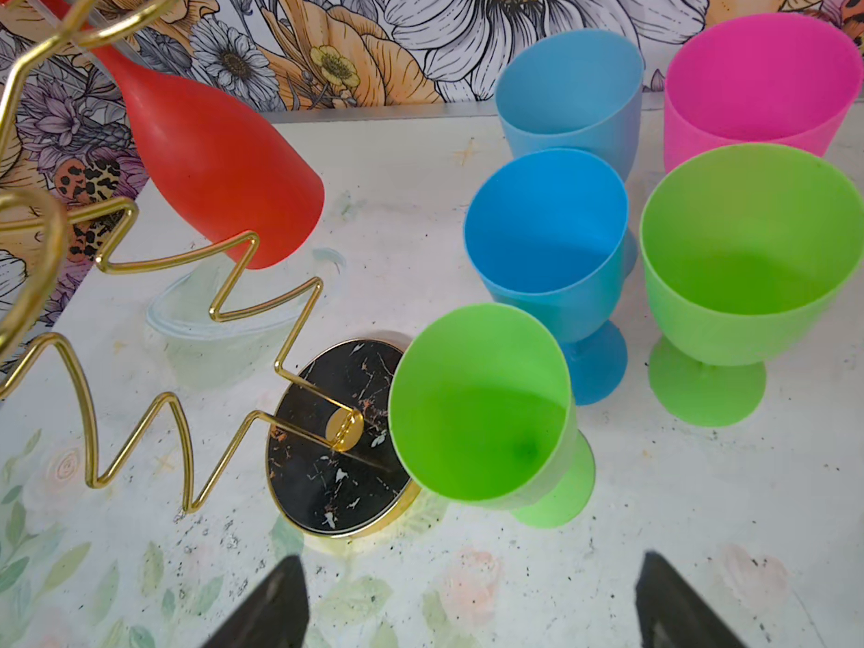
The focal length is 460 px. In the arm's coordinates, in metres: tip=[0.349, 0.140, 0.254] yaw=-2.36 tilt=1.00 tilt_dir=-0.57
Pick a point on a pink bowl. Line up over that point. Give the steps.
Pink bowl: pixel (763, 81)
Spot straight below the gripper: (587, 583)
Error right in the picture ≈ 0.141 m
Error up in the picture ≈ 0.229 m
Picture right, in the arm's axes = (cos(yaw), sin(yaw)) = (cos(-2.36), sin(-2.36)) = (-0.710, -0.704)
Picture up, in the arm's axes = (-sin(yaw), cos(yaw)) = (0.704, -0.710)
Move = error right * picture right + error up * picture up = 0.141 * (-0.710, -0.704) + 0.229 * (0.704, -0.710) = (0.061, -0.262) m
New position = tip + move = (0.349, 0.140) + (0.061, -0.262) = (0.410, -0.122) m
Length of the move = sqrt(0.061^2 + (-0.262)^2) = 0.269 m
Lined up before moving (within 0.02 m)? 0.269 >= 0.02, so no
